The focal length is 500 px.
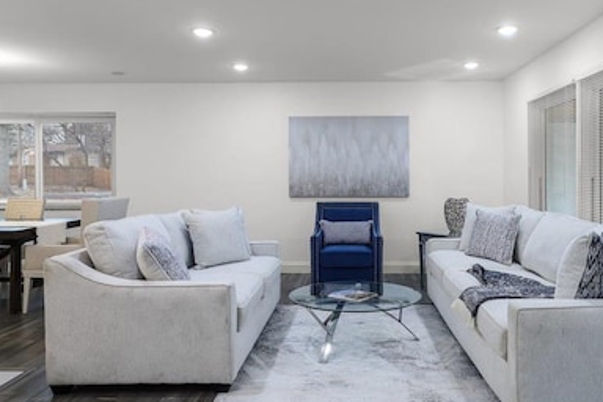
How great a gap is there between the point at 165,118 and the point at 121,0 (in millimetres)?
2959

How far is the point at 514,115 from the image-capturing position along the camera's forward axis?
18.6 ft

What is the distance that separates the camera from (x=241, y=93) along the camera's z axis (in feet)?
21.0

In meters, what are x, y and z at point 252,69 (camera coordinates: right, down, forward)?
(-0.53, -1.45, 5.66)

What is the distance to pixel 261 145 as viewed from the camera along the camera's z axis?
6.38 m

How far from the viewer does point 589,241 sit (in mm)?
2386

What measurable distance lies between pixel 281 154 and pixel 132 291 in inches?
146

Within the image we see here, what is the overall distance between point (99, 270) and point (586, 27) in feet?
13.2

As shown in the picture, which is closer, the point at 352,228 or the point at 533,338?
the point at 533,338

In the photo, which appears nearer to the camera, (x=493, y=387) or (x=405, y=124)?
(x=493, y=387)

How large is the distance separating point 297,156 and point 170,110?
1.71 metres

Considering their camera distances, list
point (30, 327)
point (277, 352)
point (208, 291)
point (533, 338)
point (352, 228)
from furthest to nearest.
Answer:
point (352, 228), point (30, 327), point (277, 352), point (208, 291), point (533, 338)

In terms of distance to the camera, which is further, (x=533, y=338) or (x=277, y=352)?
(x=277, y=352)

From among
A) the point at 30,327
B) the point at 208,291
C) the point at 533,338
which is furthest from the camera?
the point at 30,327

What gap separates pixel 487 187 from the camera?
6111 millimetres

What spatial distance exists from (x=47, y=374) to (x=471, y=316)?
92.9 inches

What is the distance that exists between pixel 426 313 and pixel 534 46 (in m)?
2.67

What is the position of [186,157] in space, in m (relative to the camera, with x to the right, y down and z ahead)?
(-1.43, -0.54, 6.50)

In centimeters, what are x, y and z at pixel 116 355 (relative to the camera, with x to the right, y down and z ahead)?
(-99, 84, 284)

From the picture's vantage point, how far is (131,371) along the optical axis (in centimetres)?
284

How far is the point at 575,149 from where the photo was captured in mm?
4206

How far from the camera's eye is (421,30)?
4105mm

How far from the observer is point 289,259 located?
6.37 m
